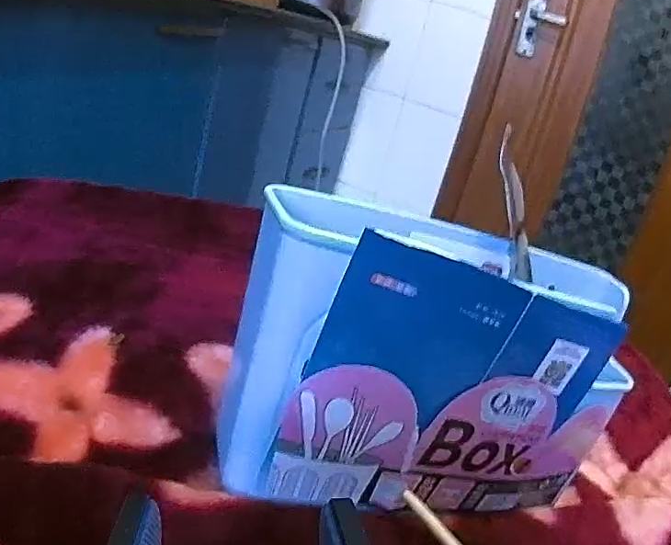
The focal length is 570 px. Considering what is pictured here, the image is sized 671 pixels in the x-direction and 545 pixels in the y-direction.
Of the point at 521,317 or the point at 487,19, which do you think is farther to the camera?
the point at 487,19

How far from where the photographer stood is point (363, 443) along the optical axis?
0.211m

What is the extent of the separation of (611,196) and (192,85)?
3.697 feet

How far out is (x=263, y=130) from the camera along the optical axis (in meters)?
1.098

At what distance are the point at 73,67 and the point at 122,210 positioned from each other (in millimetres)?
264

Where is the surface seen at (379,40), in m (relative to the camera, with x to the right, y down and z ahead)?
(0.135, -0.632, 1.457)

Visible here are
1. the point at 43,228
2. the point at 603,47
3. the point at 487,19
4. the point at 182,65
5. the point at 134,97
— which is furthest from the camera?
the point at 487,19

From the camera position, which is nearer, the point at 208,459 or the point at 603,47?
the point at 208,459

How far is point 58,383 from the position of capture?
24.0 cm

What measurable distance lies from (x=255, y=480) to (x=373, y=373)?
0.070 m

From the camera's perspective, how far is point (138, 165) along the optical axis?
76.5cm

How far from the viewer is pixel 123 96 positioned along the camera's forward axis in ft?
2.218

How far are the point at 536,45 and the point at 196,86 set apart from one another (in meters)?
0.958

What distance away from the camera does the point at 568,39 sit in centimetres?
130.8

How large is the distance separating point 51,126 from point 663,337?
5.141 feet

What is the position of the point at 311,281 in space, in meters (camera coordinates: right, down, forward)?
(-0.008, 0.003, 0.188)

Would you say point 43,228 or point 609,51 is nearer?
point 43,228

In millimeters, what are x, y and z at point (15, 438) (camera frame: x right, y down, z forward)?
(-142, 71, 215)

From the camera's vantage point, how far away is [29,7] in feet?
1.561

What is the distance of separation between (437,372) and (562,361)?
0.054 meters

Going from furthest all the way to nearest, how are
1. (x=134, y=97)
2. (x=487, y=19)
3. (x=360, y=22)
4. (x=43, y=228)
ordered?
(x=360, y=22) → (x=487, y=19) → (x=134, y=97) → (x=43, y=228)

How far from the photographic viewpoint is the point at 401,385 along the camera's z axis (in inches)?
7.88

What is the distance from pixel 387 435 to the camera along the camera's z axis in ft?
0.687
